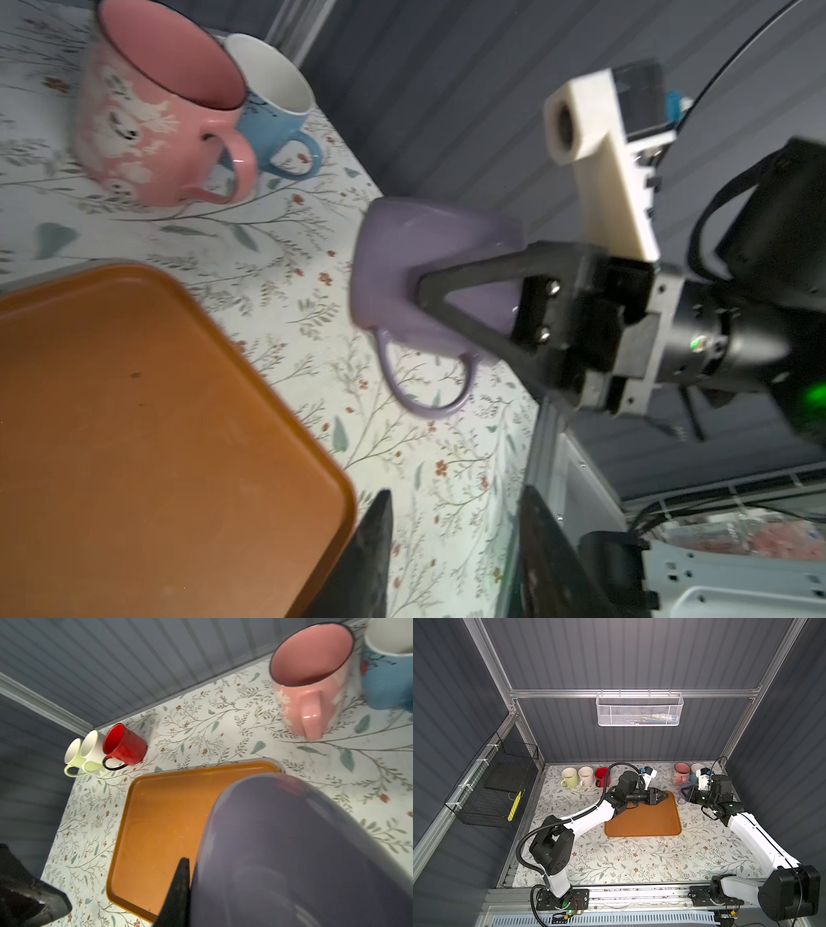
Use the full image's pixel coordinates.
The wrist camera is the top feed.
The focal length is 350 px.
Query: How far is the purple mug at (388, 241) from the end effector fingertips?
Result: 122 millimetres
